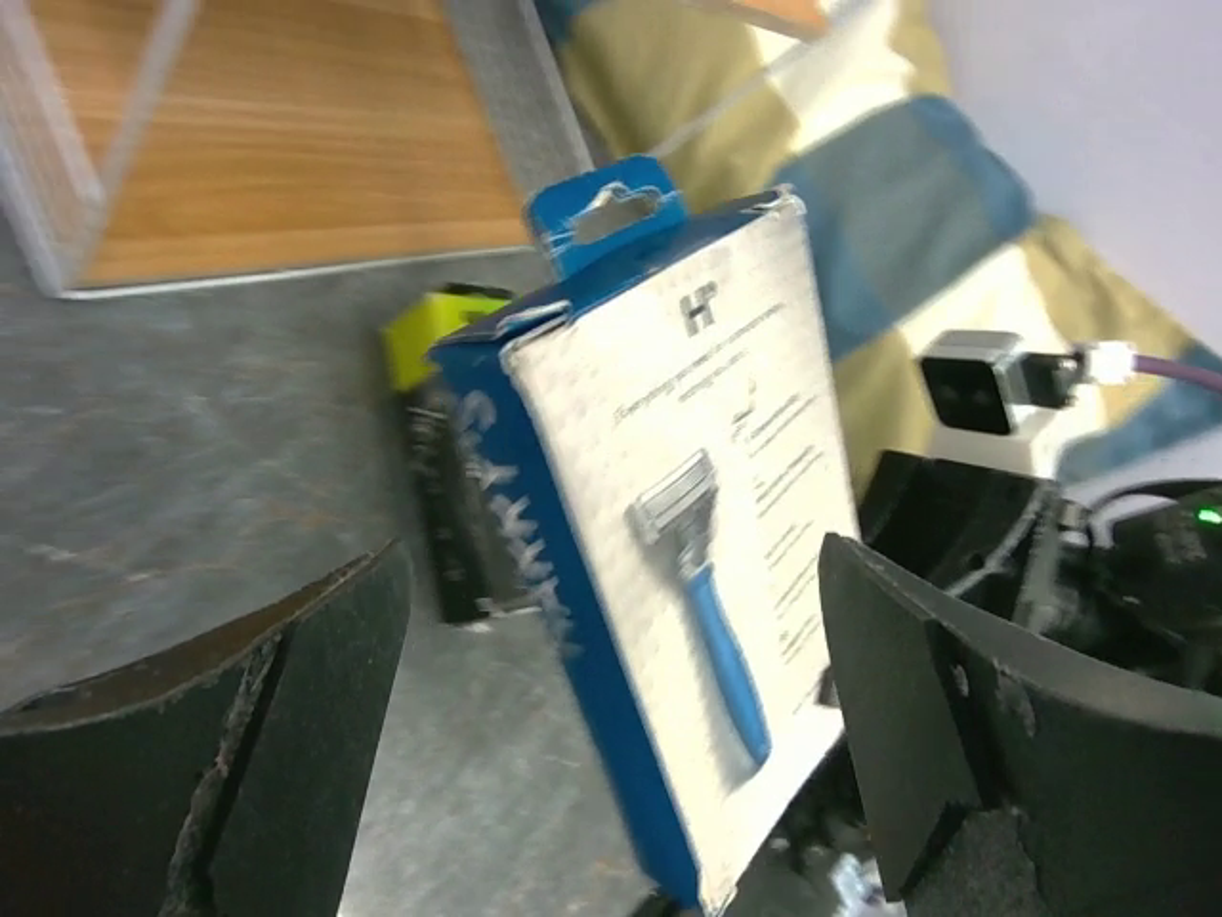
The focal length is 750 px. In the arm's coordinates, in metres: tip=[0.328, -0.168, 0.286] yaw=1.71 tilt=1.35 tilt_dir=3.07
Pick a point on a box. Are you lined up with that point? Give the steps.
Box: at (652, 400)
Where the gripper would land if it went straight down: (215, 675)
Offset right in the picture ≈ 0.024 m
Offset up in the picture ≈ 0.046 m
Picture right, in the arm's axes = (cos(yaw), sin(yaw)) = (cos(1.71), sin(1.71)) = (-0.139, 0.990)
Picture up, in the arm's axes = (-sin(yaw), cos(yaw)) = (-0.990, -0.139)
Move = offset right × picture right + offset up × picture up = 0.024 × (-0.139, 0.990) + 0.046 × (-0.990, -0.139) = (-0.049, 0.017) m
Target = tip + move = (0.328, -0.168) + (-0.049, 0.017) = (0.279, -0.151) m
Length of the move = √((-0.049)² + 0.017²) = 0.052 m
Lined up (within 0.02 m)? 0.052 ≥ 0.02, so no
